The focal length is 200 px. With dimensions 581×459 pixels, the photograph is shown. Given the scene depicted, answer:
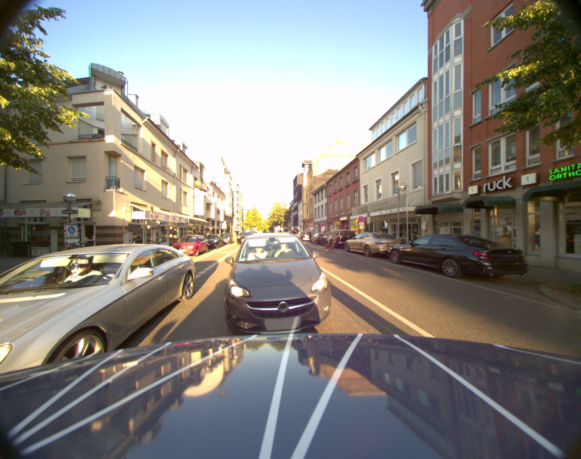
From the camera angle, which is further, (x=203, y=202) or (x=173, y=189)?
(x=203, y=202)

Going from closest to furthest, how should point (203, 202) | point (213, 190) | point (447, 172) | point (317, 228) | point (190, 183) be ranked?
point (447, 172) → point (190, 183) → point (203, 202) → point (213, 190) → point (317, 228)

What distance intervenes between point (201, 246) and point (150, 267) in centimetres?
1177

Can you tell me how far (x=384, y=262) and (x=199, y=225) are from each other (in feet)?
86.3

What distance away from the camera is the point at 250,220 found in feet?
181

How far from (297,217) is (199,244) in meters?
52.1

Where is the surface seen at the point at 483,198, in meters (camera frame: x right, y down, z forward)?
(9.26, -1.62, 9.86)

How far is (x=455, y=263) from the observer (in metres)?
6.58

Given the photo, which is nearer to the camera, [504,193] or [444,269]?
[444,269]

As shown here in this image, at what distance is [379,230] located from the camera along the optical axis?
64.7 feet

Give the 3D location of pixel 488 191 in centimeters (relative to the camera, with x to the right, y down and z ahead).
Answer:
(924, -189, 956)

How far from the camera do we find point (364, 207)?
19415 mm

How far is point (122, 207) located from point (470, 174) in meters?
20.7

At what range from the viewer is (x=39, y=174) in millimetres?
13696

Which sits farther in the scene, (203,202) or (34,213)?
(203,202)

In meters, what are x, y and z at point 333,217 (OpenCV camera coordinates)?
(6.49, -2.21, 31.29)

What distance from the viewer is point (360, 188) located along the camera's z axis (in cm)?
2259

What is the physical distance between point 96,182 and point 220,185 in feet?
111

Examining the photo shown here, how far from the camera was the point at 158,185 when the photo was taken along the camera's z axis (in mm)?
18040

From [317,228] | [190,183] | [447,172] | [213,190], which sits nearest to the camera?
[447,172]

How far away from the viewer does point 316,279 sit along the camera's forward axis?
330cm

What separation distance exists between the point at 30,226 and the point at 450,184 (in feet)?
90.8

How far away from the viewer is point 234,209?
205 feet
